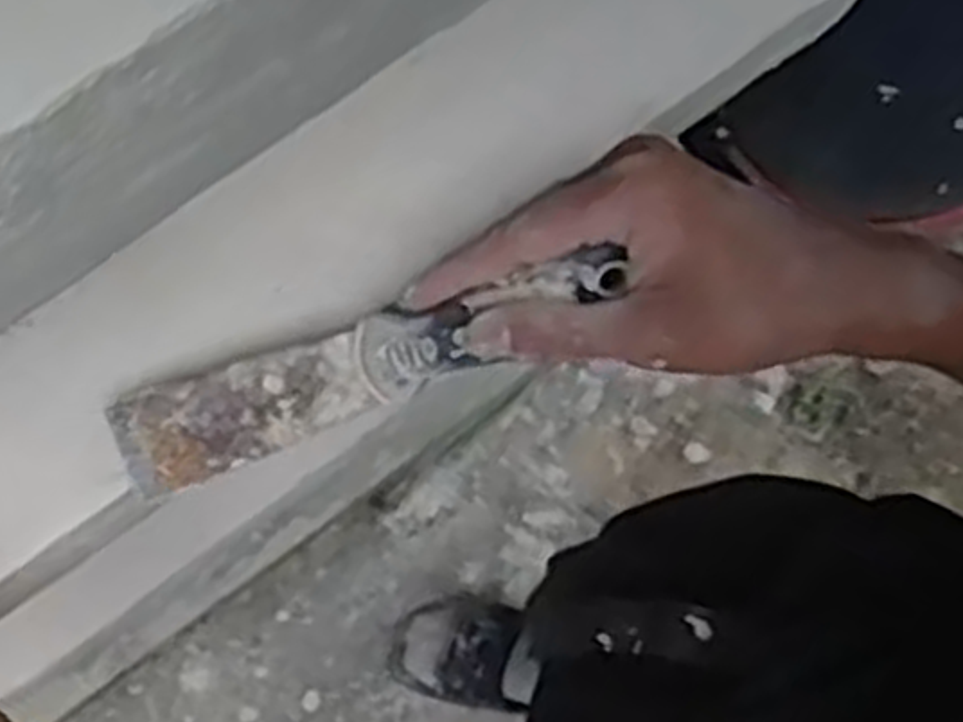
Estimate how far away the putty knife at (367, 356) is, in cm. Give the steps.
Opposite edges: (119, 453), (628, 269)
Physical size across the view ≈ 18.4 cm
Size in pixels = √((628 − 119)² + (453 − 269)²) = 541 px
Focal length ≈ 1360 px
Depth = focal length × physical size ÷ size in pixels = 1360 × 18.4 ÷ 541 = 46.3 cm
